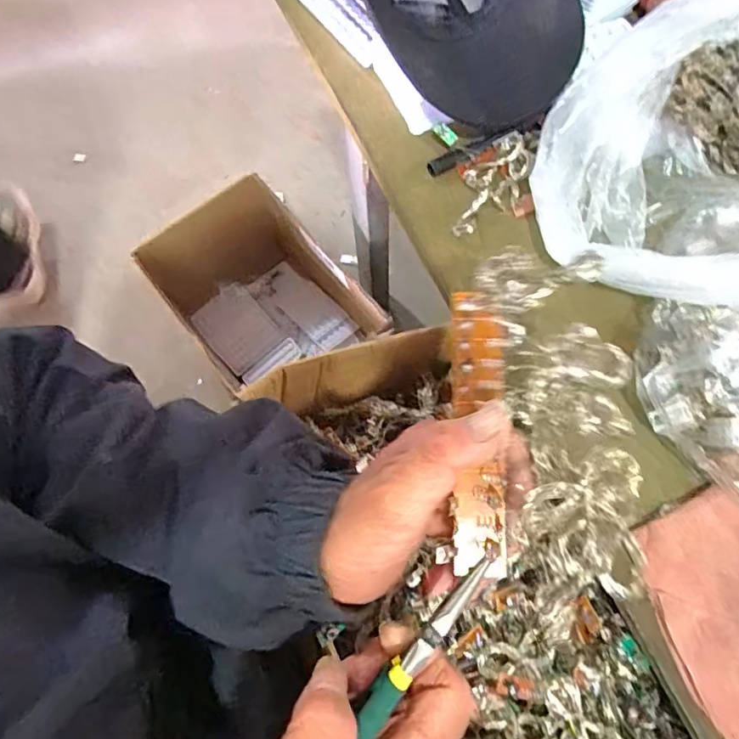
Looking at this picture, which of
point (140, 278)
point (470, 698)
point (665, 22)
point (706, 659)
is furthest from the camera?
point (140, 278)

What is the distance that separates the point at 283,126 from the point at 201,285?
68.8 centimetres

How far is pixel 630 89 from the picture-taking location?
406mm

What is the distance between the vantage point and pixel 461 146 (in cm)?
46.5

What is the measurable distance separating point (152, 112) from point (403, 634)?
1.623 metres

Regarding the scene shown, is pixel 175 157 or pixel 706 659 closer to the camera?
pixel 706 659

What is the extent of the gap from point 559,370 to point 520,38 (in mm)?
362

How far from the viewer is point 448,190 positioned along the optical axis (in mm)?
466

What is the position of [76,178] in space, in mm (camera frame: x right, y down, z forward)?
(-782, -514, 1461)

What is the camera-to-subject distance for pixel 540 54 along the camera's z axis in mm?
444

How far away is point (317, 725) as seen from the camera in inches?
7.73

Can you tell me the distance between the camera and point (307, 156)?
1.433m

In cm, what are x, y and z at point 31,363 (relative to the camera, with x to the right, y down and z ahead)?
(-18.5, -0.4, 30.4)

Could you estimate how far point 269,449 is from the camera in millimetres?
261

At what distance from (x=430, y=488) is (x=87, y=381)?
21.8cm

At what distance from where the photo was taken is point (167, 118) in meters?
1.502

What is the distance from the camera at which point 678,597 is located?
340mm

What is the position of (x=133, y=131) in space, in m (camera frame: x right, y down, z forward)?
(-0.642, -0.654, 1.478)

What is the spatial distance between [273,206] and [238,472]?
31.73 inches

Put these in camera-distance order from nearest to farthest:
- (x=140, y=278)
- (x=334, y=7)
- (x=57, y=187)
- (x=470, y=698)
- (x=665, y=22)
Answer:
1. (x=470, y=698)
2. (x=665, y=22)
3. (x=334, y=7)
4. (x=140, y=278)
5. (x=57, y=187)

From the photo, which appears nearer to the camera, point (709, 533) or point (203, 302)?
point (709, 533)

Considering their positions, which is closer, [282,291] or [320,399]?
[320,399]
